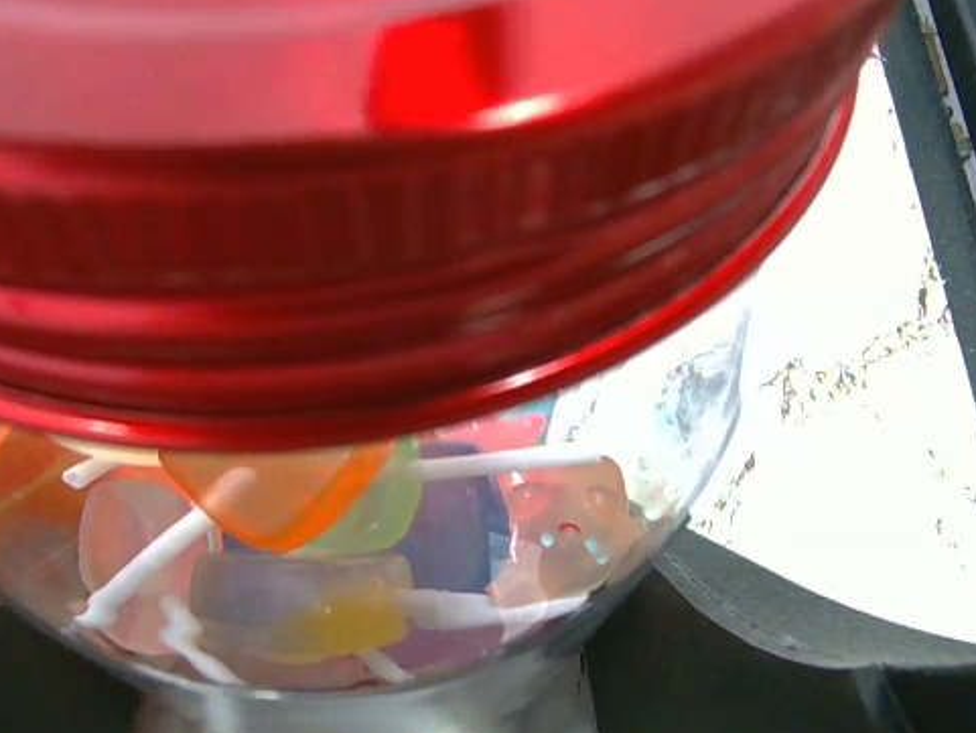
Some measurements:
lateral gap to the red lid near (220, 165)	3mm to the left
the red lid near (220, 165) camera depth	40mm
